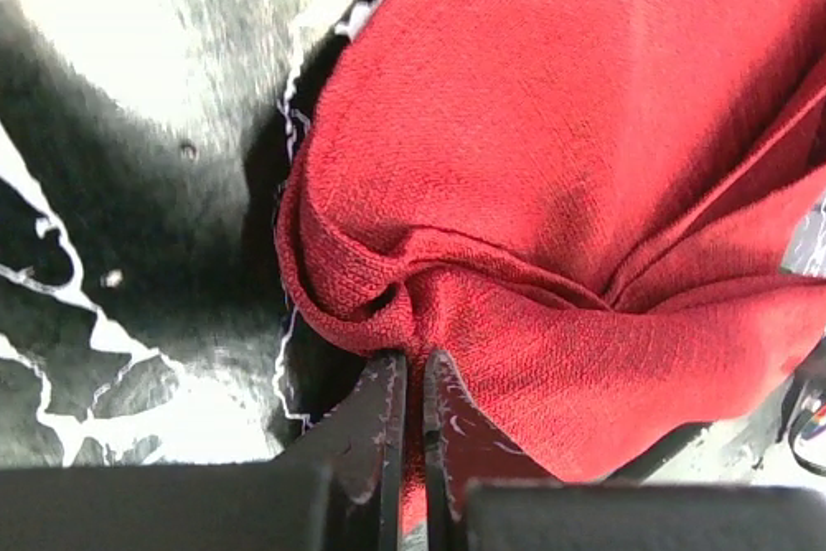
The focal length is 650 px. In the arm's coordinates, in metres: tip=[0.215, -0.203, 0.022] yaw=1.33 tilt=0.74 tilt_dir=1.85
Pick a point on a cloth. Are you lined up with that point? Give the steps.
Cloth: pixel (581, 131)
Going straight down, the gripper lands at: (385, 333)
Error right in the image ≈ 0.060 m
Error up in the image ≈ 0.041 m
Image right, in the arm's axes = (cos(yaw), sin(yaw)) = (cos(1.33), sin(1.33)) = (0.238, 0.971)
Image up, in the arm's axes = (-sin(yaw), cos(yaw)) = (-0.971, 0.238)
Move = error right × image right + error up × image up = 0.060 × (0.238, 0.971) + 0.041 × (-0.971, 0.238) = (-0.026, 0.068) m
Goal = tip + move = (0.215, -0.203) + (-0.026, 0.068) = (0.189, -0.135) m
Length of the move = √((-0.026)² + 0.068²) = 0.073 m
Lined up (within 0.02 m)? 0.073 ≥ 0.02, so no
